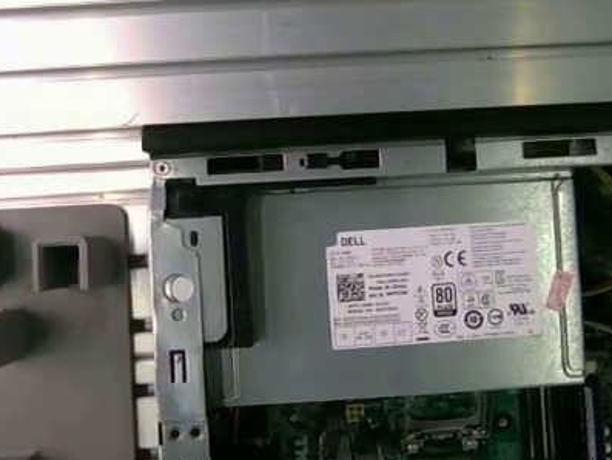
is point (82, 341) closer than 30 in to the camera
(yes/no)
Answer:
yes
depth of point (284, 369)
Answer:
It's 8.8 in away.
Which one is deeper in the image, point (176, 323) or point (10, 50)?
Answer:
Point (10, 50) is farther.
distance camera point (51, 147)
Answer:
15.1 in.
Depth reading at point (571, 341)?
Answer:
Around 8.8 in.
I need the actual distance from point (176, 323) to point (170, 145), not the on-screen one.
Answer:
Roughly 2.4 in in a straight line.
